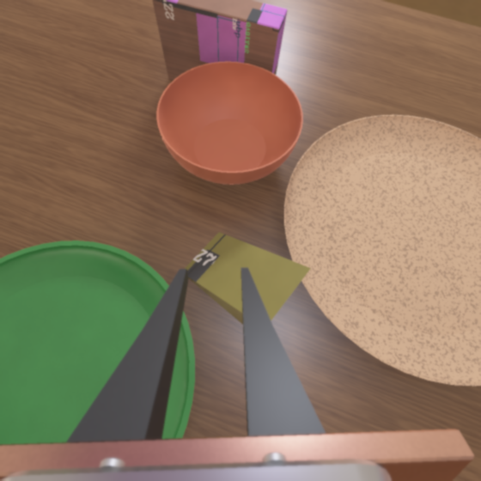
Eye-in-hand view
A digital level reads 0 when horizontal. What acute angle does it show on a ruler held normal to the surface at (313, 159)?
Roughly 63°.

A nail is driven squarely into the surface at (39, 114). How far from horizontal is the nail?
Roughly 90°.

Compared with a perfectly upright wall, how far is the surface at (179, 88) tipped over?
Roughly 7°.

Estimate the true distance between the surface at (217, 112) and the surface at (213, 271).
Roughly 16.9 cm.

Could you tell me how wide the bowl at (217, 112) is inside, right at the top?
Roughly 11.9 cm.

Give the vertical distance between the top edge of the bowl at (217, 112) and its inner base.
Roughly 4.3 cm.

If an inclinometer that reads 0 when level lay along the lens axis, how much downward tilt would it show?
Roughly 68°.

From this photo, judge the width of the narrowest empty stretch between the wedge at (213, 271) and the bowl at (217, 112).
Roughly 4.1 cm.

